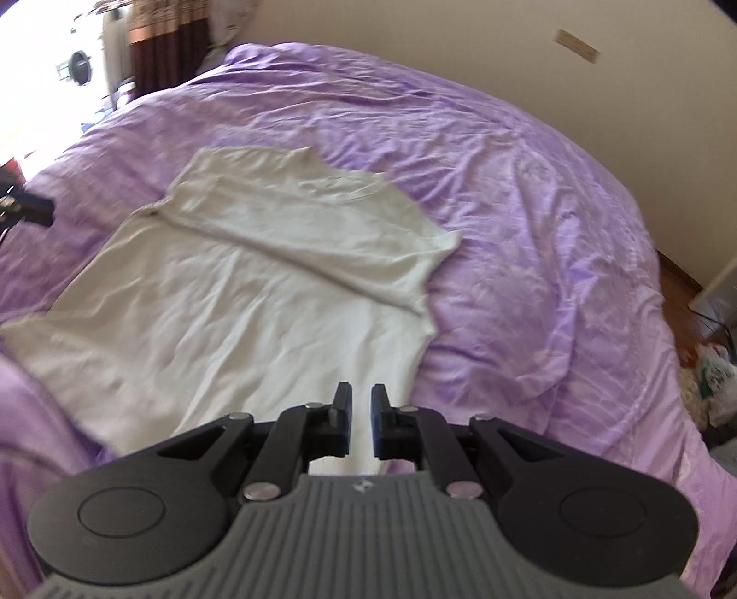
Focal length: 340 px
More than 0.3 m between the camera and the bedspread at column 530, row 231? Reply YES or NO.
YES
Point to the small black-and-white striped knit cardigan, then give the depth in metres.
Not in frame
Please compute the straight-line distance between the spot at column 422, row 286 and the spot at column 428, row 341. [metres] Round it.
0.10
